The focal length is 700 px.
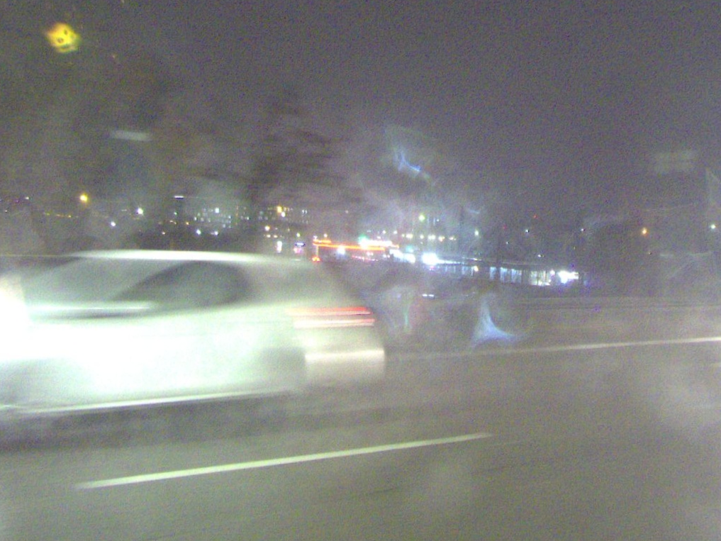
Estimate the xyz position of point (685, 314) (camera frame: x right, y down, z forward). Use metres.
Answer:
(6.57, 0.86, 14.34)

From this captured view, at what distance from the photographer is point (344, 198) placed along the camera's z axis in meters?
18.6

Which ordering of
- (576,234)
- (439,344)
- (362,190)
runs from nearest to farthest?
(439,344)
(362,190)
(576,234)

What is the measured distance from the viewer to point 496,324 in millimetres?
11939

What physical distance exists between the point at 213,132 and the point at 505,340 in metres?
8.70

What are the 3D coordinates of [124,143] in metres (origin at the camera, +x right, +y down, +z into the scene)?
(-3.02, -1.56, 8.79)

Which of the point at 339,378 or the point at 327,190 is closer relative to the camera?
the point at 339,378

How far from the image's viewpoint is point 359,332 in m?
6.67

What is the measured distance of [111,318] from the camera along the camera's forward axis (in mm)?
5592

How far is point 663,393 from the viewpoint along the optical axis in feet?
25.5

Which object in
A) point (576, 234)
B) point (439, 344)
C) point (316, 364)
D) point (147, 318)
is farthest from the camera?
point (576, 234)

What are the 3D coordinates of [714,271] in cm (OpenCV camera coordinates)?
(1008, 3, 2024)

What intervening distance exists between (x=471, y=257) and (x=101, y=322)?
10.6m

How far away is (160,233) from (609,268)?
1122 cm

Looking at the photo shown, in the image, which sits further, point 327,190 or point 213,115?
point 327,190

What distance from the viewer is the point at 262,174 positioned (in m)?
17.5

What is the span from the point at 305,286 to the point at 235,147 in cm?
1112

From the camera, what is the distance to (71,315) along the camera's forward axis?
215 inches

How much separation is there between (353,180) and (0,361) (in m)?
12.6

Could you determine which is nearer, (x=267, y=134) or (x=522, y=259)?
(x=522, y=259)

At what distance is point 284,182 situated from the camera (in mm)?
18713

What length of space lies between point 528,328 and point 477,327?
906 mm

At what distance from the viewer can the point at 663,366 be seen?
9382mm
